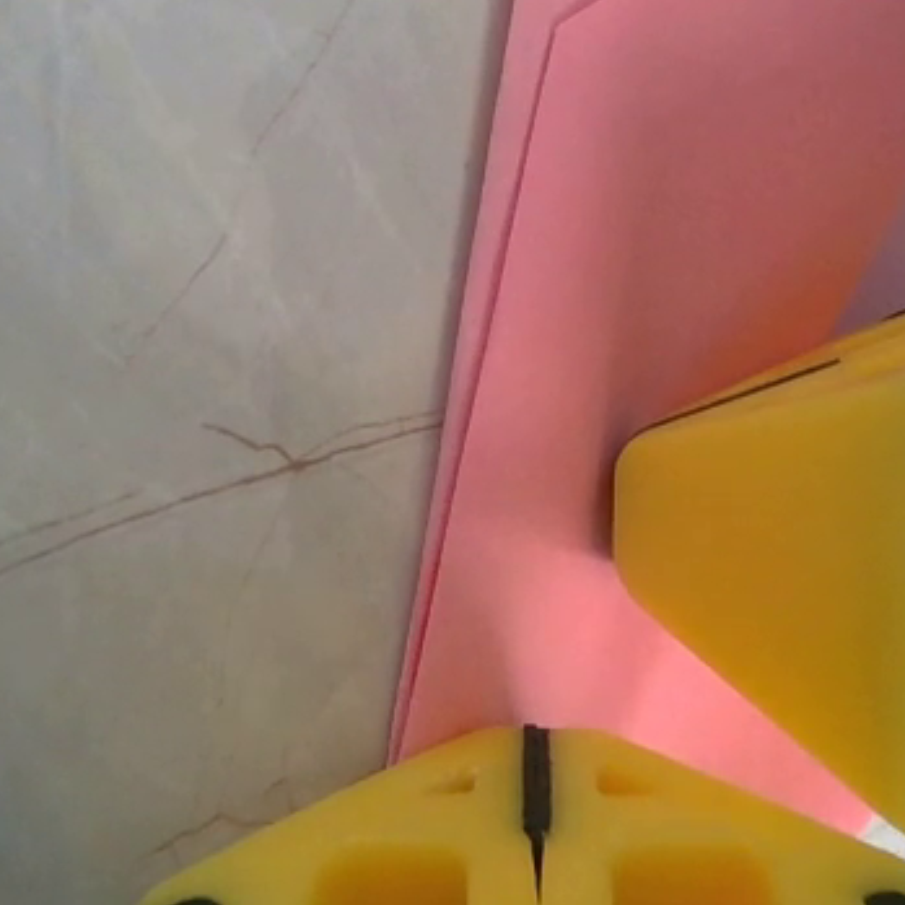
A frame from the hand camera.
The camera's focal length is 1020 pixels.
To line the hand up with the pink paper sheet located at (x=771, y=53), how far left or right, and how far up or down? right: 1.0 in, then up: 2.3 in
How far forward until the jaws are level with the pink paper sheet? 1.7 in
